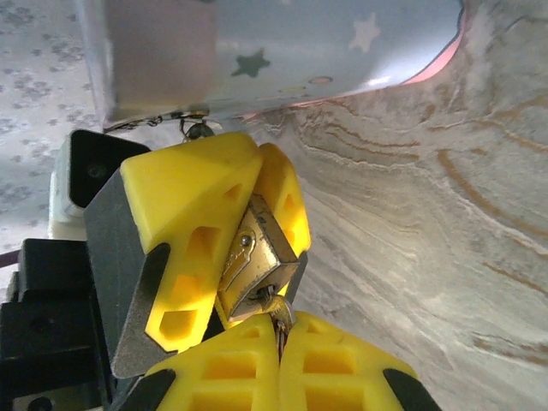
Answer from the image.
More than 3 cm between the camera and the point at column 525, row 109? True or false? true
